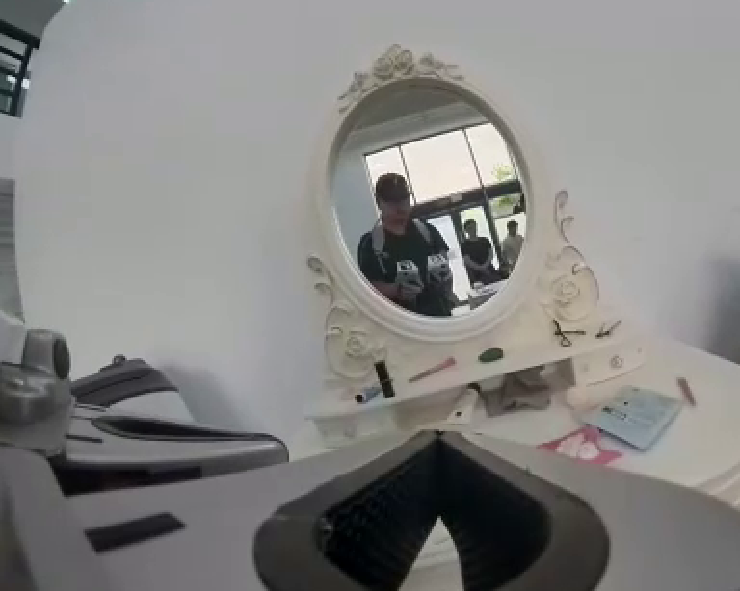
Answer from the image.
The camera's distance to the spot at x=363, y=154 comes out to 25.3 inches.
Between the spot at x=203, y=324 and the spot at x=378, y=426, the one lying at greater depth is the spot at x=203, y=324.
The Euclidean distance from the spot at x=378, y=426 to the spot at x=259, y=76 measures 34.3 inches.
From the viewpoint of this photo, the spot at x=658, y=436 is 10.0 inches away.
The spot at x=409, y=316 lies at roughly 25.3 inches from the camera.
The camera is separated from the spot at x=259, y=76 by 25.4 inches.
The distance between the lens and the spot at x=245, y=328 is 28.2 inches.
